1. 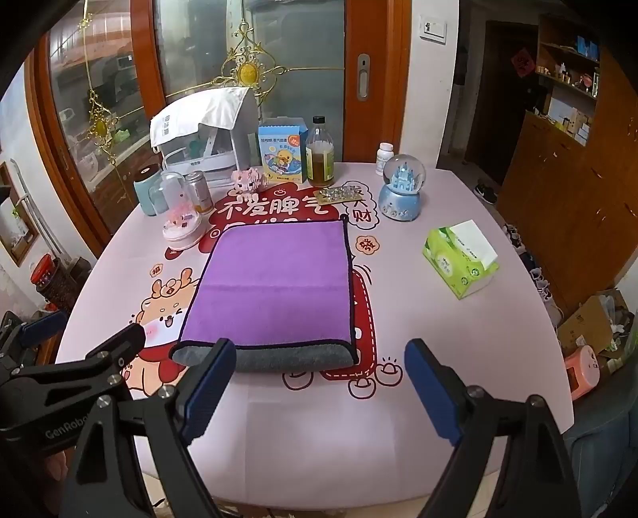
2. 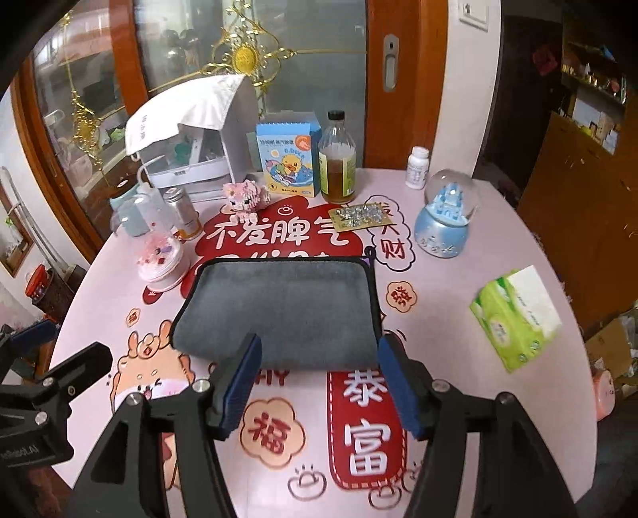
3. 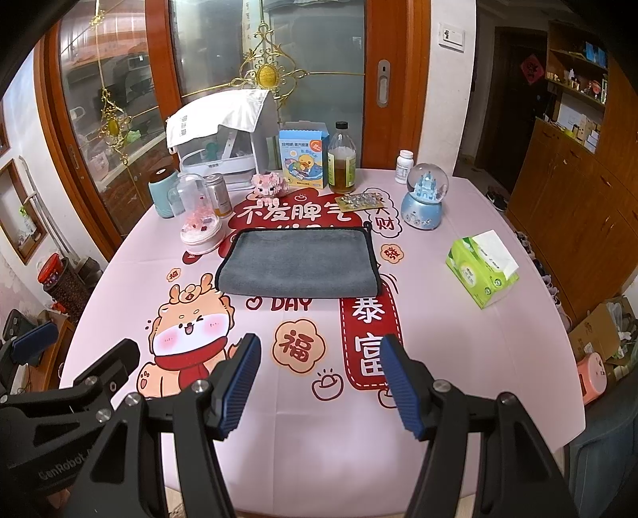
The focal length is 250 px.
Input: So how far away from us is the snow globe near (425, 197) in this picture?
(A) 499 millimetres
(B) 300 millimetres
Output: A
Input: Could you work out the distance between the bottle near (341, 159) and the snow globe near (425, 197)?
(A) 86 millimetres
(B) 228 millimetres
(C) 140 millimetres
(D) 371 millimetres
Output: B
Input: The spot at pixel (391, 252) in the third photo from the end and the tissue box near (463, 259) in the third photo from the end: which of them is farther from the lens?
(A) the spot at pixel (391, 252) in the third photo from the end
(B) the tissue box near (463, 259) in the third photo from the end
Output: A
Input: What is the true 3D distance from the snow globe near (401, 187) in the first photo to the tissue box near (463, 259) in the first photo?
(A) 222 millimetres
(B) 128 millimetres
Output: A
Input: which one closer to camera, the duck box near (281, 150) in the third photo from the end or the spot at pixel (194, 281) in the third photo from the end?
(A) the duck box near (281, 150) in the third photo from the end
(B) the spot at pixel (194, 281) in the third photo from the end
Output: B
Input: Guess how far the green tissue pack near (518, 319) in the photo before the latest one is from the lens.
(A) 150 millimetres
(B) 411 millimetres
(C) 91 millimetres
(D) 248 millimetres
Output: D
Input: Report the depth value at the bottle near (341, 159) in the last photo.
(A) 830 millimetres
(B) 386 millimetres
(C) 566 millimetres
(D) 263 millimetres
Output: C
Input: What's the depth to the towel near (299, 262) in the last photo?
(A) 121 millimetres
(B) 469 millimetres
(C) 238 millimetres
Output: B
